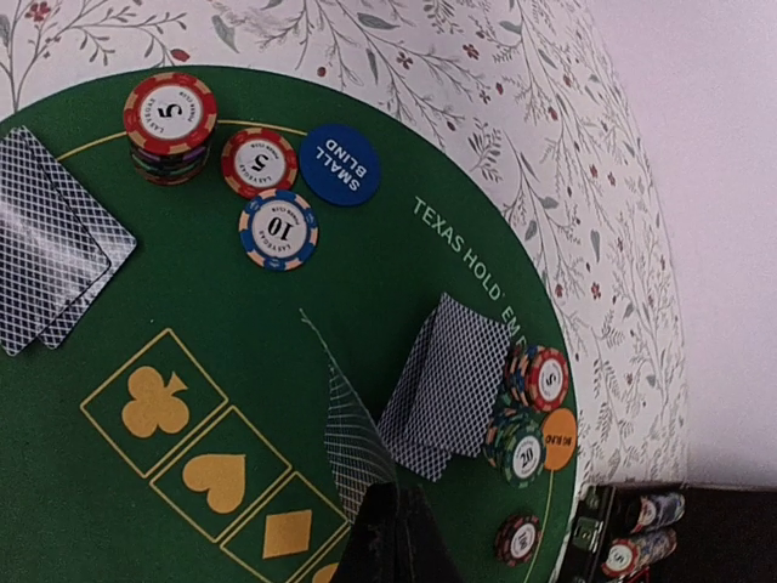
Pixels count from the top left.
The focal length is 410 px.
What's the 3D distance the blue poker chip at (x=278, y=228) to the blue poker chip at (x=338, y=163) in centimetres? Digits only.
5.2
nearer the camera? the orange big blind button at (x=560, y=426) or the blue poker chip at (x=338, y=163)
blue poker chip
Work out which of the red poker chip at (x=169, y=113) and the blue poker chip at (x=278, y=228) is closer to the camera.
red poker chip
